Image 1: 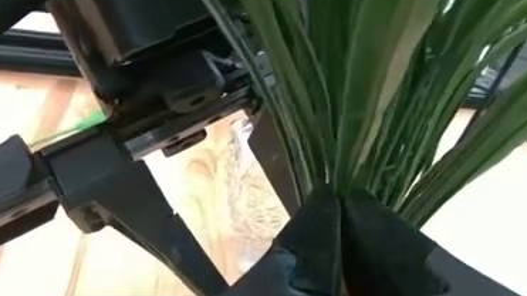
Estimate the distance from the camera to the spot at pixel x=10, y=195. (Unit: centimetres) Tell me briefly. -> About 14.9 centimetres.
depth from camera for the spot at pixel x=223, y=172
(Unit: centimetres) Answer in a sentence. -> I'd estimate 40.7 centimetres.
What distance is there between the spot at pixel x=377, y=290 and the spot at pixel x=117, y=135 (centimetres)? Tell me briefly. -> About 12.4 centimetres.
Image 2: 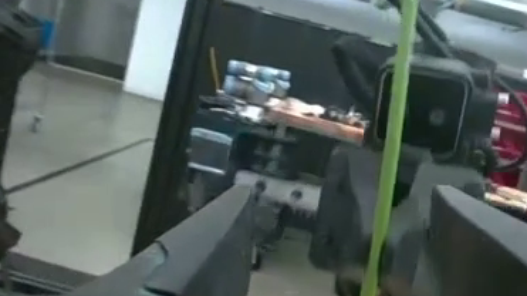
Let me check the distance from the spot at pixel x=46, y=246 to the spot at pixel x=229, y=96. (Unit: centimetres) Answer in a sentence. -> The distance is about 122.7 centimetres.
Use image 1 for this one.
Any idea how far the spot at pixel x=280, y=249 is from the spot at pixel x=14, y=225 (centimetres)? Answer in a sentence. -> They're about 14.3 centimetres apart.
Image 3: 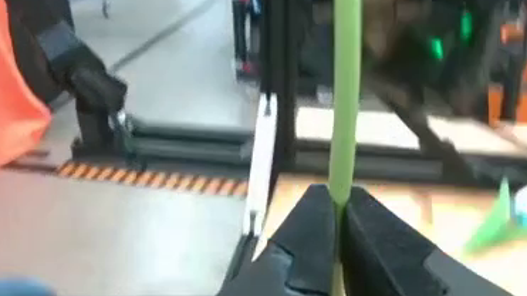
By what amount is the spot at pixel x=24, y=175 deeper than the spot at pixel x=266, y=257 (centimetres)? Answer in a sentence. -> The spot at pixel x=24, y=175 is 199.1 centimetres farther back.
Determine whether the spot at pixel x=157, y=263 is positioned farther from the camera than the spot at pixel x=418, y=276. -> yes
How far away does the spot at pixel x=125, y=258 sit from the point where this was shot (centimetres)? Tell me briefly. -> Close to 160.5 centimetres.
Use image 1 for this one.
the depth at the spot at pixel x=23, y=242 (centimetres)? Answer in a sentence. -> That's 31.4 centimetres.
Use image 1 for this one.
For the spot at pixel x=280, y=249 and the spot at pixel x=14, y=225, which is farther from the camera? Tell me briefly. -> The spot at pixel x=14, y=225.
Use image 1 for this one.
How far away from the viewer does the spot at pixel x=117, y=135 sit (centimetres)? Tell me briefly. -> Estimated at 17.1 centimetres.
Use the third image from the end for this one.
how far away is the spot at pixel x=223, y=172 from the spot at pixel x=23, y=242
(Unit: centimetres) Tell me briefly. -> 15.8 centimetres
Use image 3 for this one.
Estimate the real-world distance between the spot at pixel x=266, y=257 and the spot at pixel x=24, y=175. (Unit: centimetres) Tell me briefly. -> roughly 224.1 centimetres
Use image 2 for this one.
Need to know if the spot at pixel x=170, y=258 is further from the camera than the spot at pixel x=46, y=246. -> no
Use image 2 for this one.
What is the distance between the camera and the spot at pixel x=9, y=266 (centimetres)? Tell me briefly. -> About 74.9 centimetres.
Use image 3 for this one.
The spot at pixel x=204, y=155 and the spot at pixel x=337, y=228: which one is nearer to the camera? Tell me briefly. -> the spot at pixel x=337, y=228
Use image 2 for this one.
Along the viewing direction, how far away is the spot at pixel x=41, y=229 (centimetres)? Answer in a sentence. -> Its depth is about 262.1 centimetres.
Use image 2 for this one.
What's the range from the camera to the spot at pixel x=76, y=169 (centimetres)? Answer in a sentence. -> The camera is 365.5 centimetres from the spot at pixel x=76, y=169.
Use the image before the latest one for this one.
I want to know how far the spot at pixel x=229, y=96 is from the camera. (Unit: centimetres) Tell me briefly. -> Maybe 260.9 centimetres.
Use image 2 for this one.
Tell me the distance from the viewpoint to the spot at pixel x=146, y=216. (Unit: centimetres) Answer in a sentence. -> It's roughly 61.8 centimetres from the lens.
